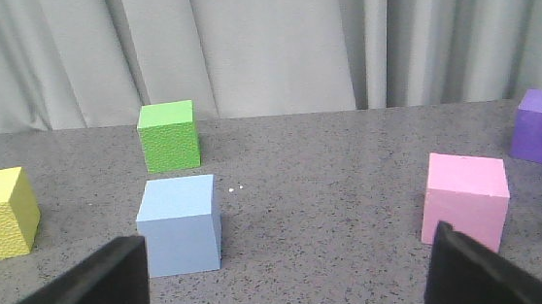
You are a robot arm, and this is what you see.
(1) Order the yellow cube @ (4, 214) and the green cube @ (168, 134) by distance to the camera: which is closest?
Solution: The yellow cube, it seems.
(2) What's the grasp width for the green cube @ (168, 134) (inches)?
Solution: 2.5 inches
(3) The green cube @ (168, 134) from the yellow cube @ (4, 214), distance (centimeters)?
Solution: Looks like 17.9 centimeters.
